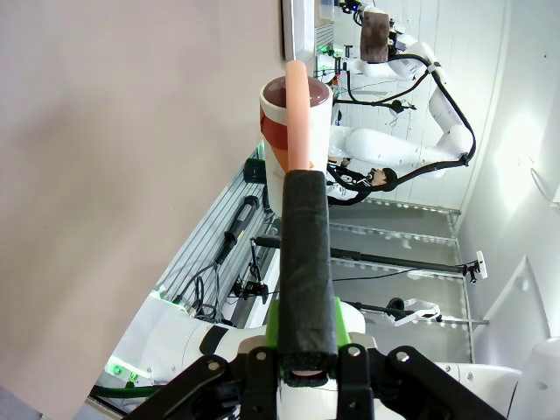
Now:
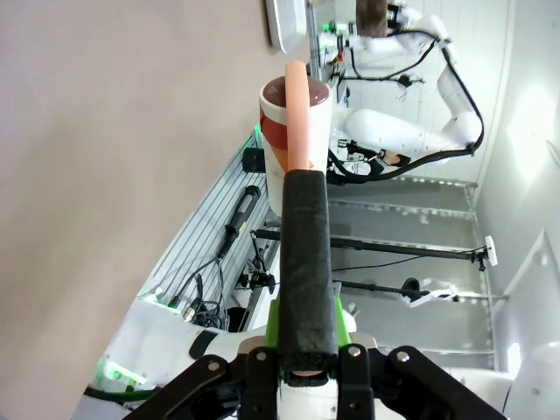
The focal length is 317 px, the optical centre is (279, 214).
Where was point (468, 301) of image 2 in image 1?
[448, 325]
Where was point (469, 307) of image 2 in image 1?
[449, 331]
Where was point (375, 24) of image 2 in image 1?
[378, 49]
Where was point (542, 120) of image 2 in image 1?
[528, 149]
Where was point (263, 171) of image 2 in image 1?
[263, 178]
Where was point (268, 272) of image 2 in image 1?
[262, 282]
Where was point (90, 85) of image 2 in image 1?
[140, 65]
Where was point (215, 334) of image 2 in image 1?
[226, 330]
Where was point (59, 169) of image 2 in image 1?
[104, 140]
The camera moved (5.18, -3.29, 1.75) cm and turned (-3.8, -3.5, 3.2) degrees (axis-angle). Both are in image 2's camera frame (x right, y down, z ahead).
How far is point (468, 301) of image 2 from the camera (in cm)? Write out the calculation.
Same point in image 1: (448, 325)
Lens distortion: too large to triangulate
Estimated depth ≈ 281.3 cm
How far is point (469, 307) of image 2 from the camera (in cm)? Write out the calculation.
Same point in image 1: (449, 331)
Lens distortion: too large to triangulate
Estimated depth ≈ 276.5 cm
